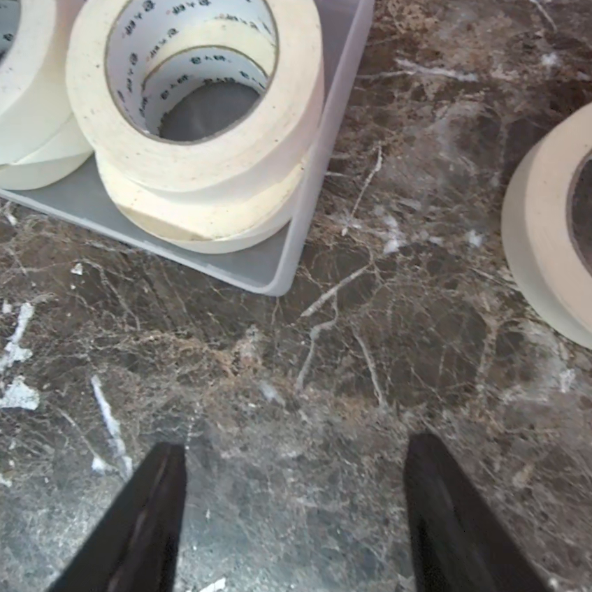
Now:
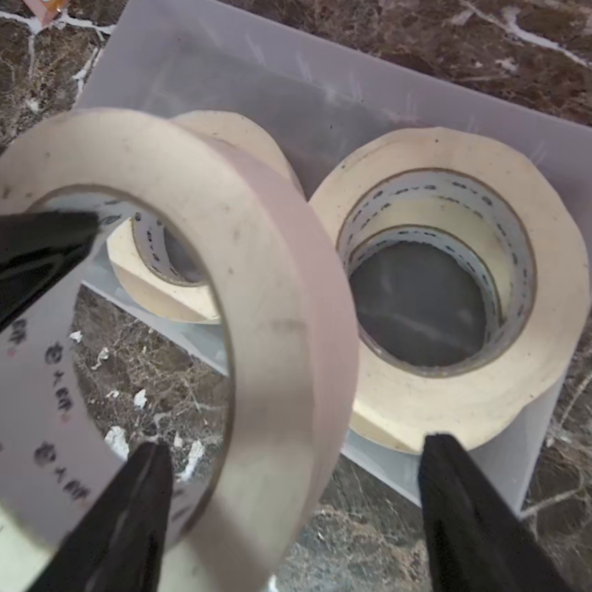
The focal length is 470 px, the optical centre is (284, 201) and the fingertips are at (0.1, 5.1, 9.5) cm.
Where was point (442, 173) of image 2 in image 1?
out of view
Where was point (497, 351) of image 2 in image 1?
[249, 112]
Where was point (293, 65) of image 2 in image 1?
out of view
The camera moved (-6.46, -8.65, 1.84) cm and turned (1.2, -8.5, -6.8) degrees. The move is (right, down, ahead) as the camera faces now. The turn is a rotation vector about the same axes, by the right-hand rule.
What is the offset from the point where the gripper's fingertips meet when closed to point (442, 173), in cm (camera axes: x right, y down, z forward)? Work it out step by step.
Match in image 1: out of view, so can't triangulate
Depth by eye ≈ 20.8 cm
Right of the camera = (x − centre x) × depth / focal length = (442 − 284) × 20.8 / 470 = 7.0 cm
Down from the camera = (y − centre y) × depth / focal length = (173 − 201) × 20.8 / 470 = -1.2 cm
Offset = (right, down, depth) − fingertips = (7.0, -1.2, 20.8) − (0.1, 5.1, 9.5) = (6.9, -6.3, 11.3) cm
Between the fingers? no
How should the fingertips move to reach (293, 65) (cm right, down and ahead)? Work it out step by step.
Match in image 1: out of view, so can't triangulate
Depth by eye ≈ 29.7 cm
Right of the camera ≈ 0.6 cm
Down from the camera ≈ -8.0 cm
Offset = (right, down, depth) − fingertips = (0.6, -8.0, 29.7) − (0.1, 5.1, 9.5) = (0.5, -13.1, 20.2) cm
Between the fingers? no
